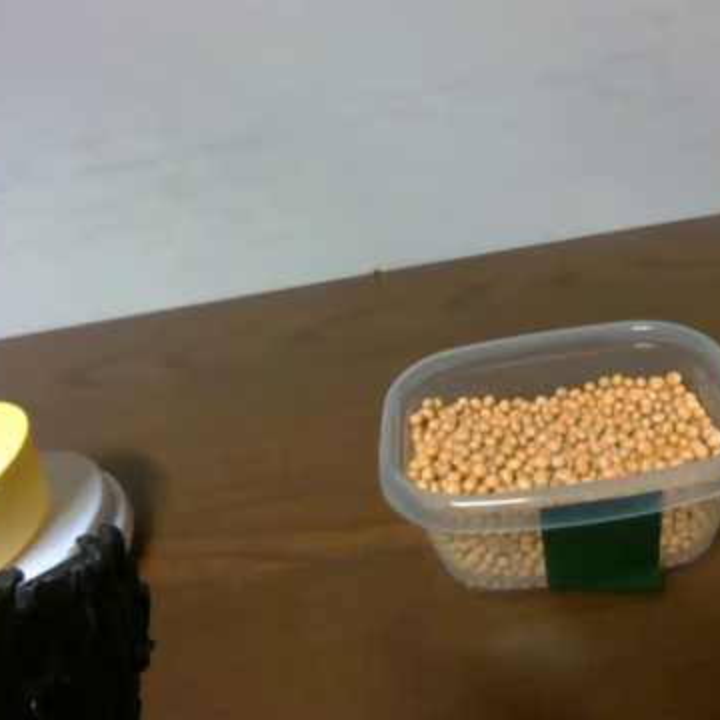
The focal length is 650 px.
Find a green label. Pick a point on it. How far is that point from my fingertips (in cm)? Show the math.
Where the fingertips would meet: at (445, 594), depth ≈ 9.5 cm
Green label: at (603, 553), depth ≈ 26.1 cm
Ahead = object depth - fingertip depth = 26.1 - 9.5 = 16.6 cm
Right of the fingertips ≈ 6.3 cm
Down from the fingertips ≈ 4.4 cm
Total distance = √(ahead² + right² + down²) = √(16.6² + 6.3² + 4.4²) = 18.3 cm
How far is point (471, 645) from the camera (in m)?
0.273
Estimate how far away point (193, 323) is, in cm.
60.1
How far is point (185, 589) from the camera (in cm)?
32.6
